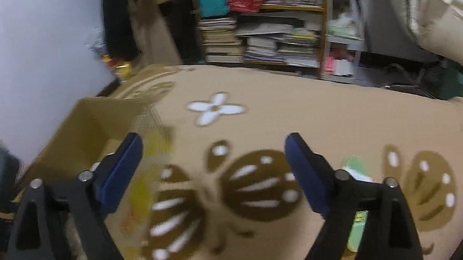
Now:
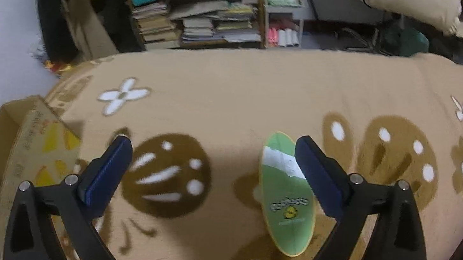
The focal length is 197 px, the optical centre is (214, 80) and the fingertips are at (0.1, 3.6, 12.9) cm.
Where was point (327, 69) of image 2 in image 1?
[388, 107]
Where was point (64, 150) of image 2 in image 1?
[159, 155]
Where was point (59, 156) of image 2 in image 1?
[155, 160]
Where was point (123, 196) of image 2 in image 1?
[222, 202]
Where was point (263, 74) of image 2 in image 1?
[340, 105]
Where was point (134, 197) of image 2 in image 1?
[234, 203]
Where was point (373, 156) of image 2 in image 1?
[415, 181]
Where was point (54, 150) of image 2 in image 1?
[153, 154]
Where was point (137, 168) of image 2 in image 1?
[238, 177]
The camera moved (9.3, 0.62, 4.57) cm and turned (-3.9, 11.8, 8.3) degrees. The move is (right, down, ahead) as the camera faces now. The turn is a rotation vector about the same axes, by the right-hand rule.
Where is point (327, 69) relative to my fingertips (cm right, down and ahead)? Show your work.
Match in image 1: (388, 107)
Lens distortion: too large to triangulate
Depth ≈ 30.2 cm
Right of the camera ≈ 19.7 cm
Down from the camera ≈ -2.0 cm
Offset = (right, down, depth) - fingertips = (19.7, -2.0, 30.2) - (0.1, 3.6, 12.9) = (19.6, -5.6, 17.3) cm
Would closing now pinch that exact spot? no
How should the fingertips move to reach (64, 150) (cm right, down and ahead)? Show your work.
Match in image 1: (159, 155)
Lens distortion: too large to triangulate
Depth ≈ 20.3 cm
Right of the camera ≈ -20.9 cm
Down from the camera ≈ 9.7 cm
Offset = (right, down, depth) - fingertips = (-20.9, 9.7, 20.3) - (0.1, 3.6, 12.9) = (-21.0, 6.1, 7.4) cm
Would closing now pinch that exact spot? no
